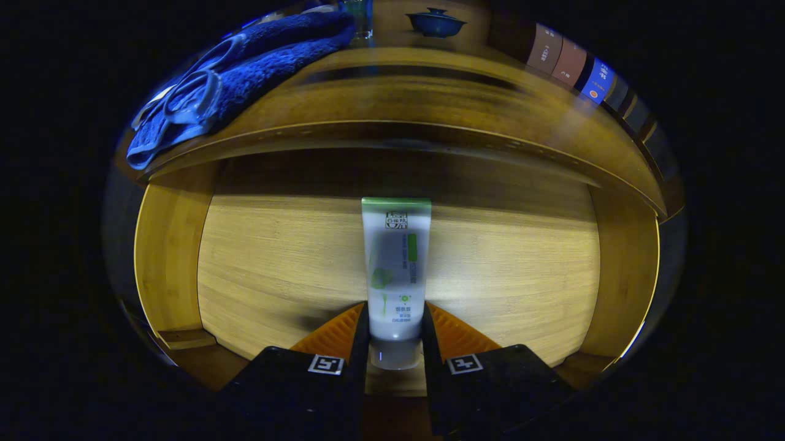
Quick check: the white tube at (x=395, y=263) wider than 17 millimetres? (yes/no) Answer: yes
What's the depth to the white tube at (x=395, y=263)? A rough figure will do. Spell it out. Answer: one hundred fourteen millimetres
